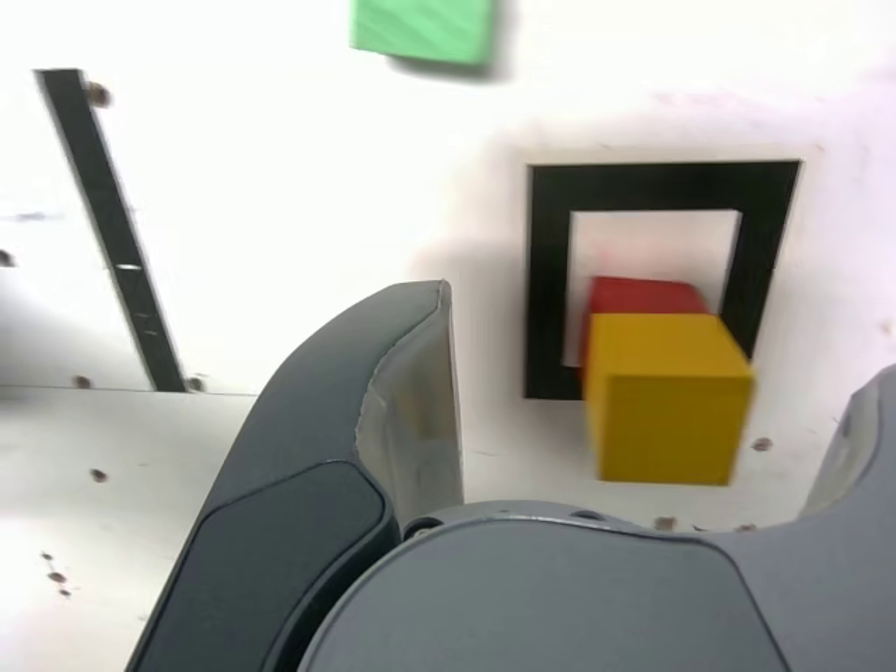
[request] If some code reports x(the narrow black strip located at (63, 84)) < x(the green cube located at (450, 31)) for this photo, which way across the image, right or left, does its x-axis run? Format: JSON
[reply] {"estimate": "right"}
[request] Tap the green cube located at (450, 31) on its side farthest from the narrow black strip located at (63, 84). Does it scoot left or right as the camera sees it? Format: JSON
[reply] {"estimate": "left"}
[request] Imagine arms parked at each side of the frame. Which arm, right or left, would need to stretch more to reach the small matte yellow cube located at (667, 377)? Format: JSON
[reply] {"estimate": "left"}
